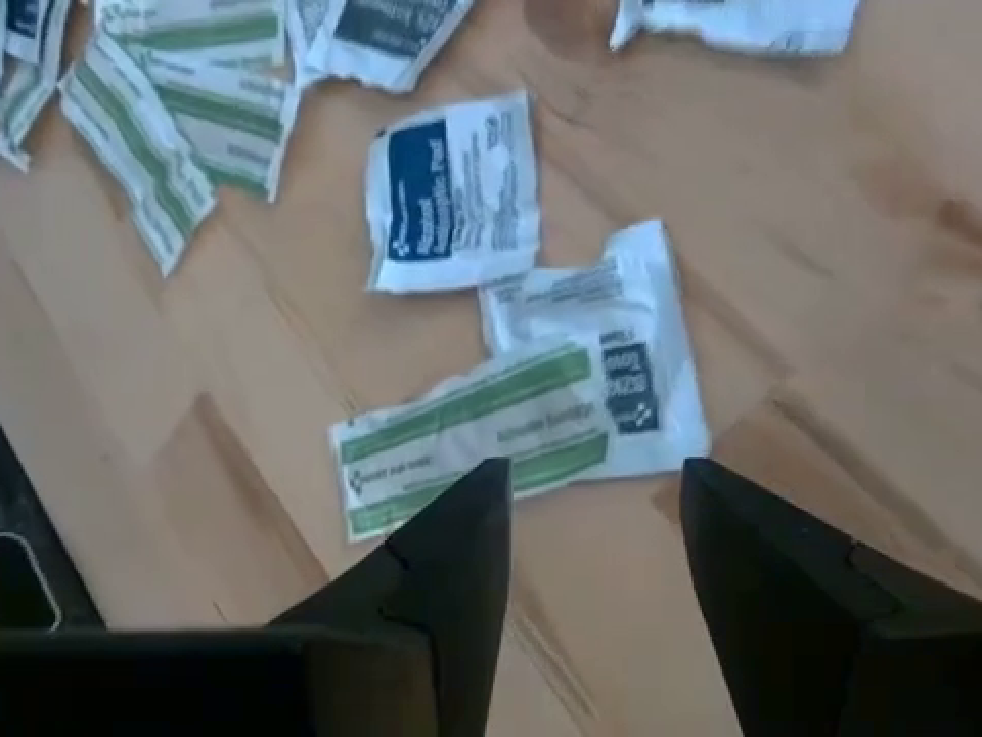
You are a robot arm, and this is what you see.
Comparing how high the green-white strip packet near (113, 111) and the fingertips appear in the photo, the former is higher.
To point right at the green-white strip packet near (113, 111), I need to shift 15.9 cm left and 5.9 cm up.
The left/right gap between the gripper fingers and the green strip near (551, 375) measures 0.9 cm left.
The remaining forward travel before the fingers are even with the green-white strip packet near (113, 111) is 14.8 cm.
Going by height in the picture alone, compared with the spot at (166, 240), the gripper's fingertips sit lower.
